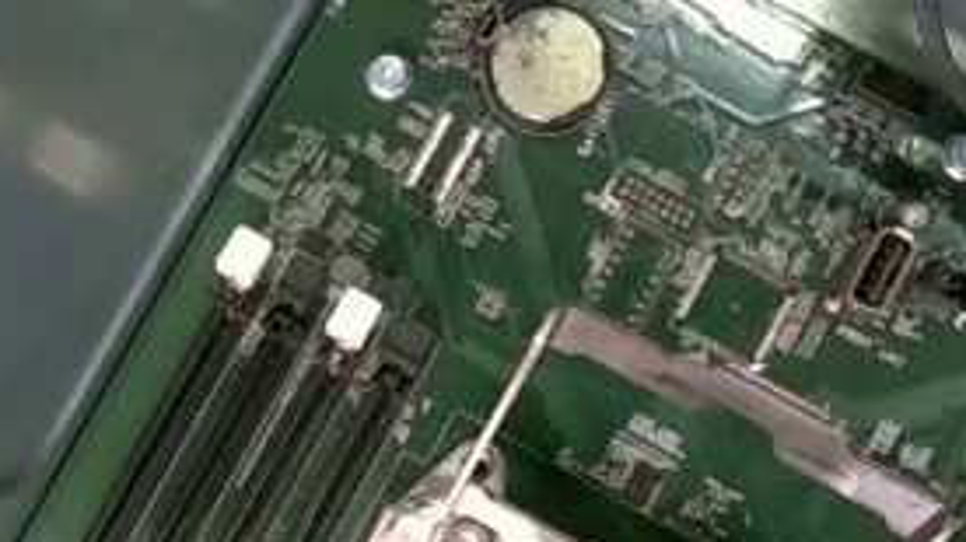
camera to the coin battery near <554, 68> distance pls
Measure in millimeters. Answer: The coin battery near <554, 68> sits 238 mm from the camera.
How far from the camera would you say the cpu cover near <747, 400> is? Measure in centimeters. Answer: The distance between the lens and the cpu cover near <747, 400> is 24 cm.
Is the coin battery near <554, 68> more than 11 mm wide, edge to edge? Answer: yes
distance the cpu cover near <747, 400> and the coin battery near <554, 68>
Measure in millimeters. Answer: The distance from the cpu cover near <747, 400> to the coin battery near <554, 68> is 66 mm.
